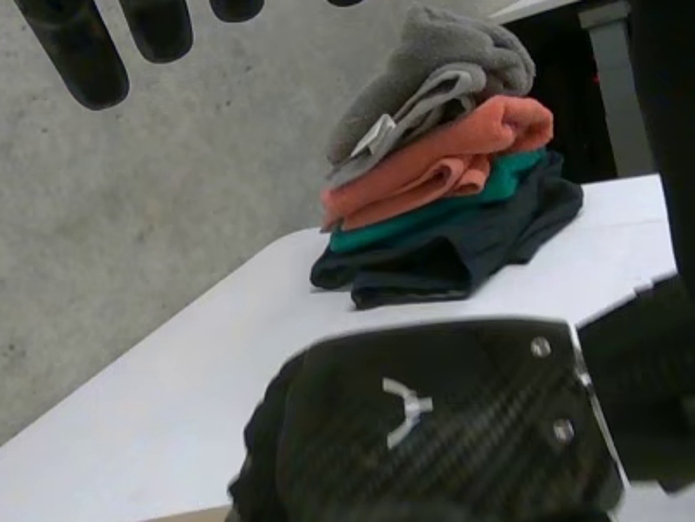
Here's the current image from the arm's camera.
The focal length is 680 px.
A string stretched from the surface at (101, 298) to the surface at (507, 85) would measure 50.0 cm.
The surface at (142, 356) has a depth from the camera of 76.2 cm.
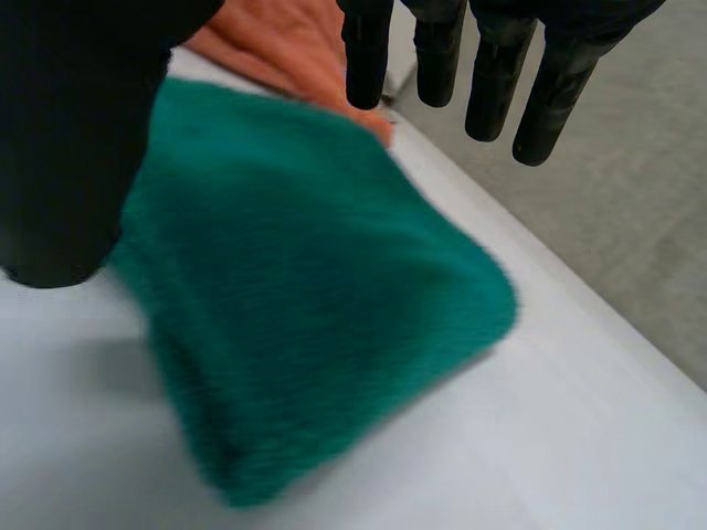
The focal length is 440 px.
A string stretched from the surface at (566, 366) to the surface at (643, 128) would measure 48.4 cm.
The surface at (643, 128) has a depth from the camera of 63.2 cm.
